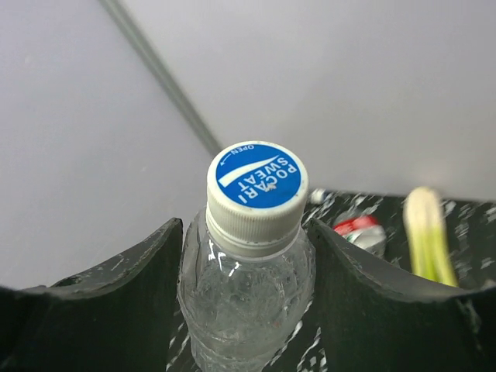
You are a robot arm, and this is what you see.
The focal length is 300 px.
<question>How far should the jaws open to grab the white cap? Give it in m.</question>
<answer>~0.031 m</answer>
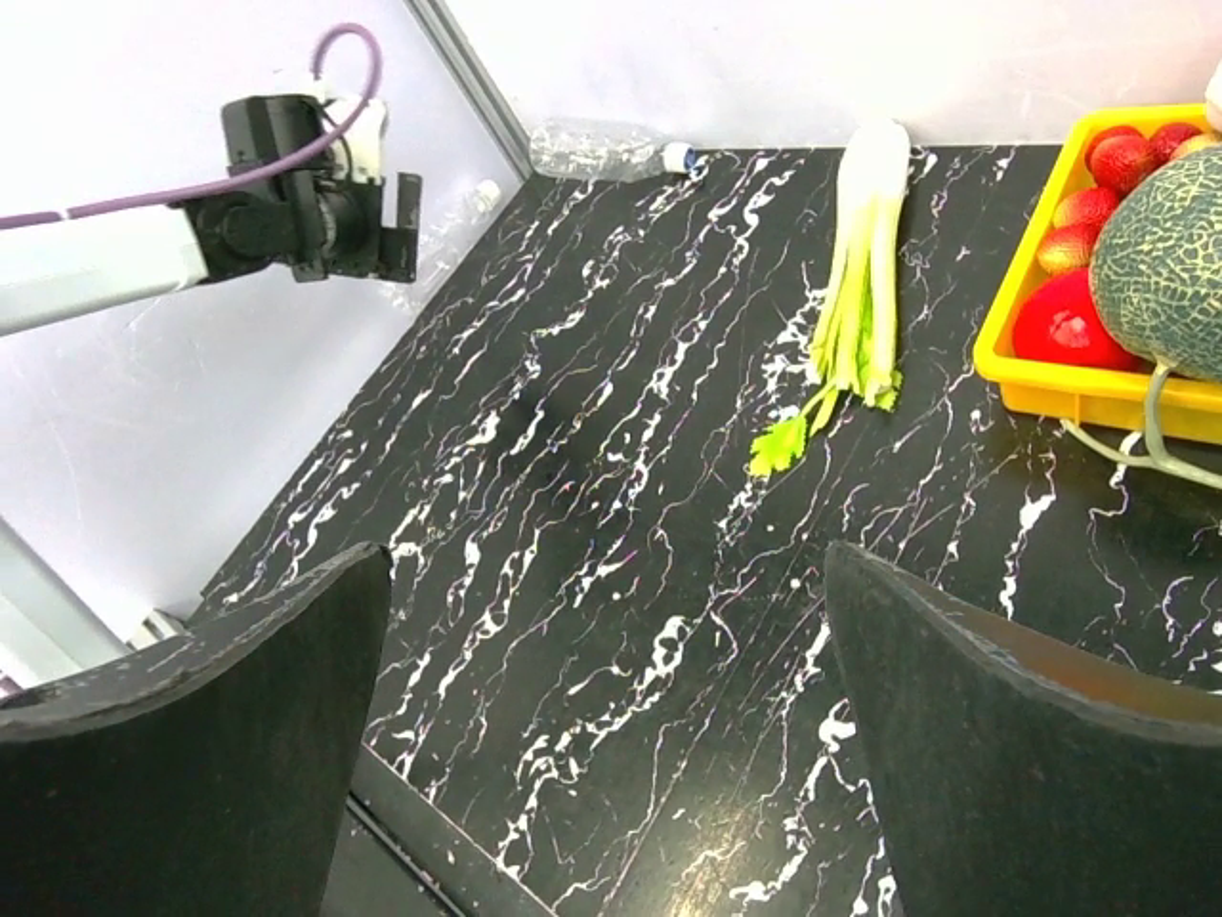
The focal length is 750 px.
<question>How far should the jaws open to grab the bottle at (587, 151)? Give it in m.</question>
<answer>~0.065 m</answer>
